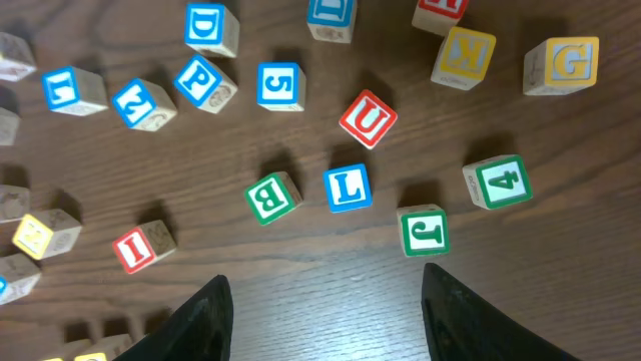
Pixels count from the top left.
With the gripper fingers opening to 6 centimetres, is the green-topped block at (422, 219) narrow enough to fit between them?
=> Yes.
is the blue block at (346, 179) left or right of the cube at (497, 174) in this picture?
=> Left.
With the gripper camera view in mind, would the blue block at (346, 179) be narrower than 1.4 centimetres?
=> No.
